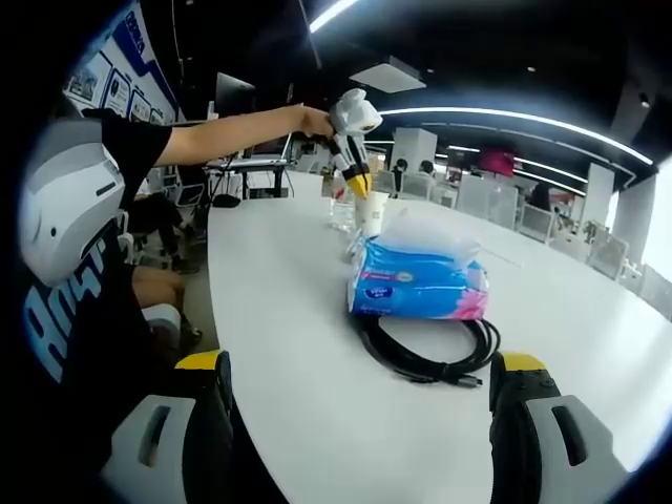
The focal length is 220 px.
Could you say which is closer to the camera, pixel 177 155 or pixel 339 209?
pixel 177 155

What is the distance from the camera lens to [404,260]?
8.77 inches

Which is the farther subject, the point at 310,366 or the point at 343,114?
the point at 343,114

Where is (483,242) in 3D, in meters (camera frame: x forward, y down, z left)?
(0.576, -0.041, -0.374)

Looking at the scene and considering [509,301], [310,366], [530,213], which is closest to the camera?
[310,366]

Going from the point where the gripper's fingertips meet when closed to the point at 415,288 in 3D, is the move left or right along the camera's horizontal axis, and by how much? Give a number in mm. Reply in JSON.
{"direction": "right", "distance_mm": 43}

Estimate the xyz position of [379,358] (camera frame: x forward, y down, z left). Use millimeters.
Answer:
(170, 84, -20)

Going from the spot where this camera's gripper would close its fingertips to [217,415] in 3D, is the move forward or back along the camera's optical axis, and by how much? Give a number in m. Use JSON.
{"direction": "back", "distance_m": 0.076}

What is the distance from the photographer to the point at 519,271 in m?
0.397

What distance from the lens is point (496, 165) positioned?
2357mm

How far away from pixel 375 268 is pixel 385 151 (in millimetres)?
4894

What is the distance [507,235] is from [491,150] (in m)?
2.467

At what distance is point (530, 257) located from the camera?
1.691ft

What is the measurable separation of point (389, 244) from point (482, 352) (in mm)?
143

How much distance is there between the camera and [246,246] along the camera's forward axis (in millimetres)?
347

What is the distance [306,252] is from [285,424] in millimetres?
274

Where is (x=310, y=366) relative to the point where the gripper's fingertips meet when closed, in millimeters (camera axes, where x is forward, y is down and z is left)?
(26, 30, 46)

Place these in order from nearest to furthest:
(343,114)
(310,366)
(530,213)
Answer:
(310,366) < (343,114) < (530,213)

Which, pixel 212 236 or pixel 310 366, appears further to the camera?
pixel 212 236

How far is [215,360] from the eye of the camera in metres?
0.082

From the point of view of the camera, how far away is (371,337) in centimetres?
18.7

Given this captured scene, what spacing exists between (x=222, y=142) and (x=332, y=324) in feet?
1.218

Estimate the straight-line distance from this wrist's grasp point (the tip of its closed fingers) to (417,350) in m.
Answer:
0.077

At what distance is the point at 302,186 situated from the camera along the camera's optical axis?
1.815 m

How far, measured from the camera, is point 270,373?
0.140 meters

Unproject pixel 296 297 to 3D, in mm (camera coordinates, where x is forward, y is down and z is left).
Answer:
(237, 46, 65)

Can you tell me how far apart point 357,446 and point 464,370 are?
0.106 m
